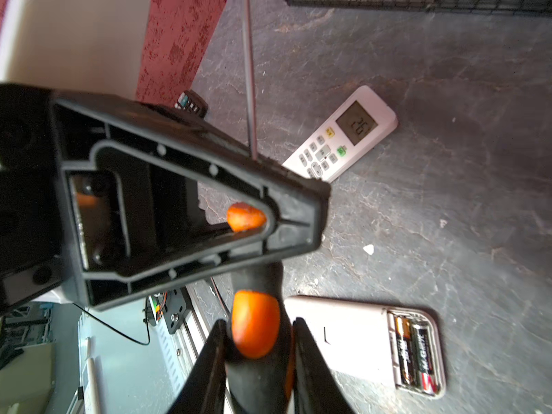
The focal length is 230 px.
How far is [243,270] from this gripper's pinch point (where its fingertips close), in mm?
35

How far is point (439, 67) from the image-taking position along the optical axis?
0.705ft

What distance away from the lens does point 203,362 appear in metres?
0.071

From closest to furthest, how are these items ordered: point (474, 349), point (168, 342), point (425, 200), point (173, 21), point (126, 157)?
point (126, 157)
point (474, 349)
point (425, 200)
point (168, 342)
point (173, 21)

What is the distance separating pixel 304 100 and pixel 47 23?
0.272 metres

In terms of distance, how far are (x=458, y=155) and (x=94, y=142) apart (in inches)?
9.39

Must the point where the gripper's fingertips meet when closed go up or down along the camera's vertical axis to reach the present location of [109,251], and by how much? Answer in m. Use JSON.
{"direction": "up", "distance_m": 0.034}

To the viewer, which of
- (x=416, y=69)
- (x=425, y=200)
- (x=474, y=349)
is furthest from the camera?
(x=416, y=69)

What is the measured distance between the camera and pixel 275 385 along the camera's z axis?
0.253 feet

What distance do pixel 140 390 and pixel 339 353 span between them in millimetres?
437

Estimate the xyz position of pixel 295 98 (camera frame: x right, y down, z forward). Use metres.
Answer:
(0.025, -0.136, 0.312)

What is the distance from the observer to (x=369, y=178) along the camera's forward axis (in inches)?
9.31

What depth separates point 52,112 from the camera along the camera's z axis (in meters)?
0.057

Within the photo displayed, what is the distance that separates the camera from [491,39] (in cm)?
19.6

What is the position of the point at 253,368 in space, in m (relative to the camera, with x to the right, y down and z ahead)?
(-0.008, 0.049, 0.077)

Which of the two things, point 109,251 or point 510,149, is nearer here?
point 109,251

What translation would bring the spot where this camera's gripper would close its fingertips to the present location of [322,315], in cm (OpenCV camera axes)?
(5.3, 4.7, 13.2)

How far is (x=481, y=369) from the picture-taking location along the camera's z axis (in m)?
0.172

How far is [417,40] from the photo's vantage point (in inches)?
9.01

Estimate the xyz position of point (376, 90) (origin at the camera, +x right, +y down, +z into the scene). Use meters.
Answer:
(0.101, -0.112, 0.246)

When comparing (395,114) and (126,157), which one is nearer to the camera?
(126,157)

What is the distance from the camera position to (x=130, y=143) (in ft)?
0.207

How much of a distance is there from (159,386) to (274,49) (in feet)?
1.838

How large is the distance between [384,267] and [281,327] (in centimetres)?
16.5

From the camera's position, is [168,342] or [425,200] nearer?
[425,200]

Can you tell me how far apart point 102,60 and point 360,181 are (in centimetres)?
22.0

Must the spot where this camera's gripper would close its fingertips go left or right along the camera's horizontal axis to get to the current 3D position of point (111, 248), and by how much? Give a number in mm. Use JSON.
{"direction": "left", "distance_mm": 46}
